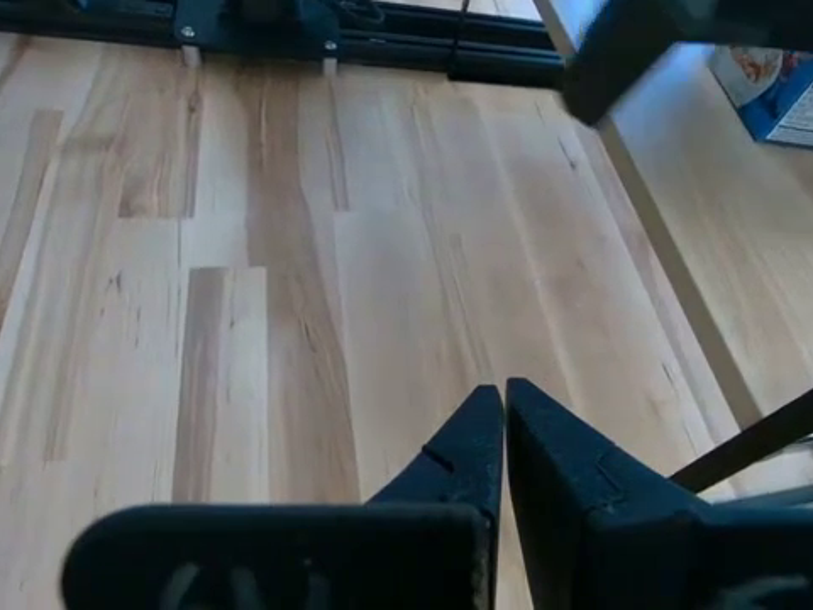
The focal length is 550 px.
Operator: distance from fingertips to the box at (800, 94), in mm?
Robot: 237 millimeters
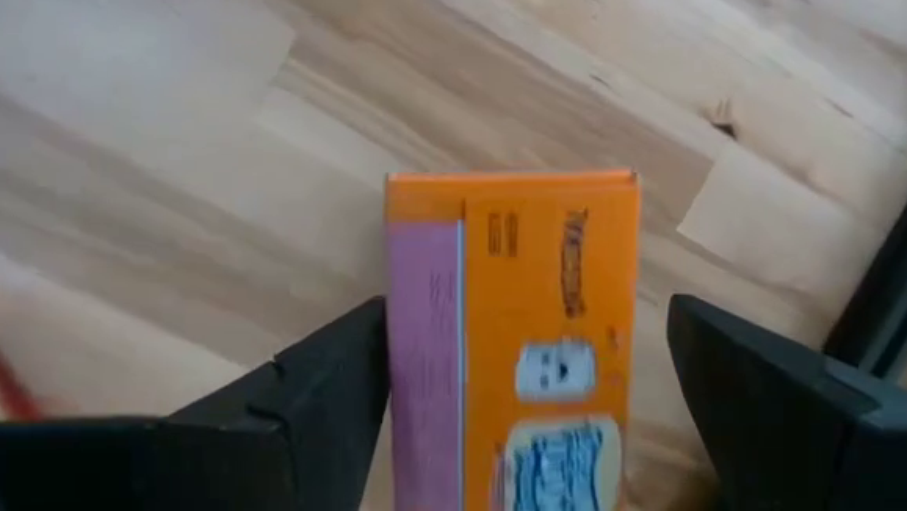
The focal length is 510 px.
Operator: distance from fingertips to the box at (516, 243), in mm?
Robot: 28 millimeters
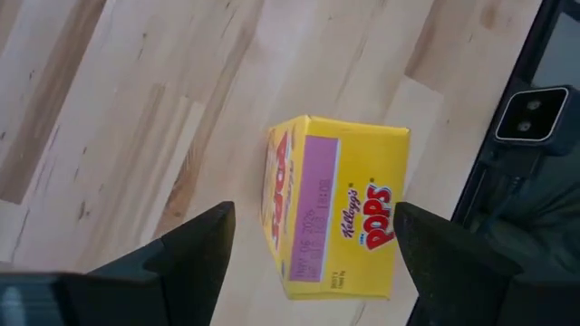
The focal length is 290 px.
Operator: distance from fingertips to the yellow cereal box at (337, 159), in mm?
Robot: 23 millimeters
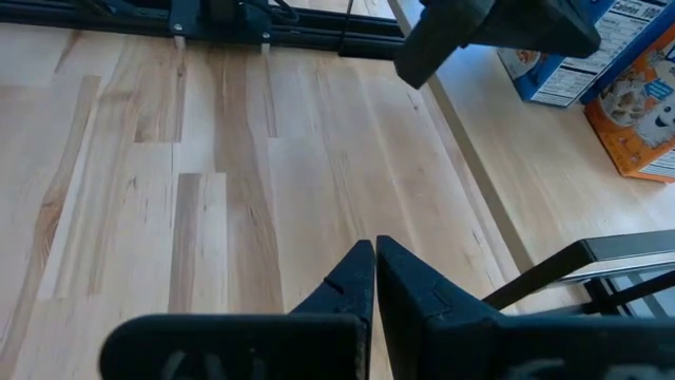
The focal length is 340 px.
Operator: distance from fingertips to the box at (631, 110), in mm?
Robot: 247 millimeters
